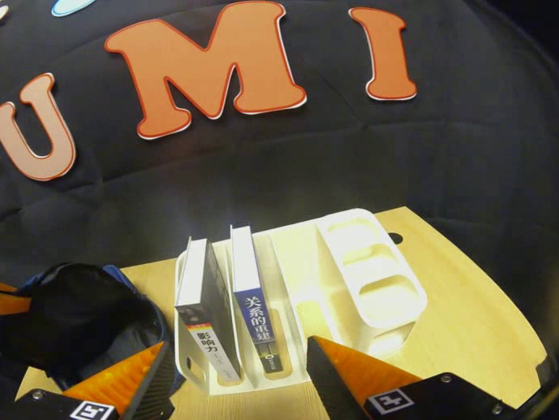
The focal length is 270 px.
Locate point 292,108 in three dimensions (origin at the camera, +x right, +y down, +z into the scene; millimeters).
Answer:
(39, -262, 557)

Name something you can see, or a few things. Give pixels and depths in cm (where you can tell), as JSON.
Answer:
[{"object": "bookshelf", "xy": [347, 278], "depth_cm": 36.9}, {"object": "schoolbag", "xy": [73, 326]}, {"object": "blue-spined book", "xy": [253, 309], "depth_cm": 28.2}]

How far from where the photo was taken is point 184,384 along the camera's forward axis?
0.343m

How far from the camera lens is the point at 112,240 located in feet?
2.121

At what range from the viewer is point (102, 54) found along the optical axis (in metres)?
0.361

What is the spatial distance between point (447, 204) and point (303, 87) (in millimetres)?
691

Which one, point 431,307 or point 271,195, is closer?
point 431,307

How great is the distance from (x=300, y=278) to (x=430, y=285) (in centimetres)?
30.8

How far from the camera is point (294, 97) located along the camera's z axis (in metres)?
0.540

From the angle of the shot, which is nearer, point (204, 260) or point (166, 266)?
point (204, 260)

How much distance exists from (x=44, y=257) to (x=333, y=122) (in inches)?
36.27

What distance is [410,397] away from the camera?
0.204 feet

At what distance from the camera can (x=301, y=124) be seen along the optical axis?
0.586 meters

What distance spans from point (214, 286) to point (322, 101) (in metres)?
0.504

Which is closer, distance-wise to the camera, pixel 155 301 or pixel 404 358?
pixel 404 358

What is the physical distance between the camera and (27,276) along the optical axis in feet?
1.668

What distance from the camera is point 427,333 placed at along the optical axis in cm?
38.6

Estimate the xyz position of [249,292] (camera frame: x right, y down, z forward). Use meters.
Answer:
(-0.031, 0.101, 0.270)
